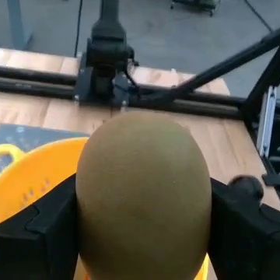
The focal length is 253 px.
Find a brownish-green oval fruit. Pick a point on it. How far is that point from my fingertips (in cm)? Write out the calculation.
Where the fingertips would meet: pixel (140, 186), depth ≈ 11.0 cm
Brownish-green oval fruit: pixel (144, 194), depth ≈ 7.2 cm
Forward = object depth − fingertip depth = 7.2 − 11.0 = -3.8 cm
Right of the fingertips ≈ -0.2 cm
Down from the fingertips ≈ -0.4 cm
Straight-line distance = √(forward² + right² + down²) = √((-3.8)² + (-0.2)² + (-0.4)²) = 3.8 cm
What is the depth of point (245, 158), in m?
0.541
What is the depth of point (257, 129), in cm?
59.1
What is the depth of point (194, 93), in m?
0.637
